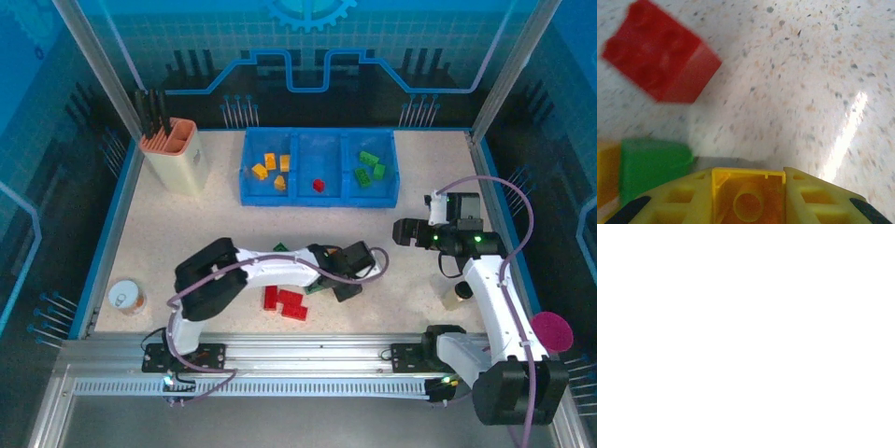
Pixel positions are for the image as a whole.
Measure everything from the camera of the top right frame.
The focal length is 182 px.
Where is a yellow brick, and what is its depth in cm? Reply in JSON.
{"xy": [737, 179], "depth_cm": 8.6}
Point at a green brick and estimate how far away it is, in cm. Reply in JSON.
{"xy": [650, 170], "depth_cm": 8.6}
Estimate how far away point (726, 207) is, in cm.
8.9
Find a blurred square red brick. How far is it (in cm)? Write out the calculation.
Pixel: (660, 58)
Opposite edges: (638, 85), (682, 26)
Size in the image = √((682 - 638)² + (85 - 26)²) = 74 px
Physical size ≈ 3.0 cm
Distance from the camera = focal length · physical size / size in the image = 182 · 3.0 / 74 = 7.4 cm
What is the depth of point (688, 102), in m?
0.101
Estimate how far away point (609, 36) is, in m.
0.112
